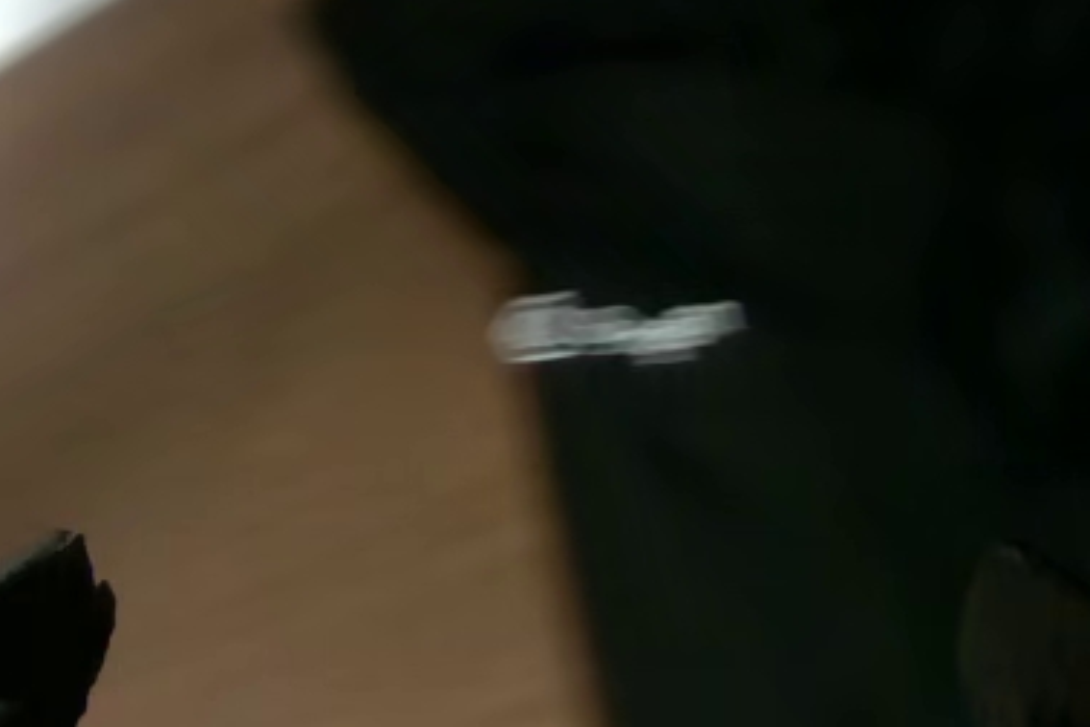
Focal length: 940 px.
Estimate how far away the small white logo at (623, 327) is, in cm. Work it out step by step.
True size ~ 8.5 cm
Edge pixels: (491, 327), (745, 327)
Size in pixels = 745 - 491 = 254 px
Distance = focal length * true size / size in pixels = 940 * 8.5 / 254 = 31.5 cm
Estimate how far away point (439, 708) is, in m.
0.291
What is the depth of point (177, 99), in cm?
39.2
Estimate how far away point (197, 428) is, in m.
0.347
